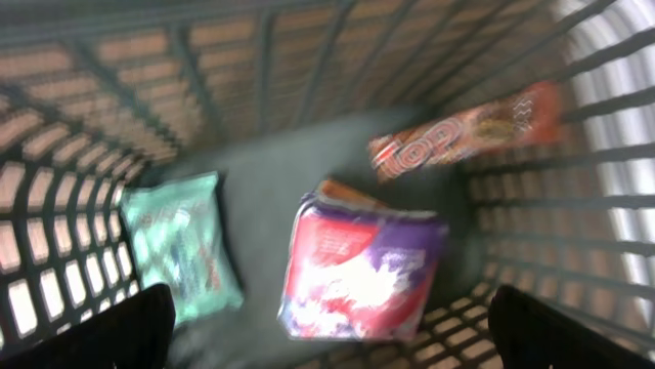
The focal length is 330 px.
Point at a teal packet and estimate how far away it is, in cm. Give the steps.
Location: (169, 210)
Edge pixels: (167, 182), (195, 318)
Apparent size = √((195 - 167)² + (318 - 182)²) = 139 px
Actual size ≈ 13.2 cm
Distance from the camera = focal length · actual size / apparent size = 330 · 13.2 / 139 = 31.3 cm
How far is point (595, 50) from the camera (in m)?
0.21
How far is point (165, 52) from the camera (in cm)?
14.1
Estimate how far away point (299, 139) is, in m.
0.36
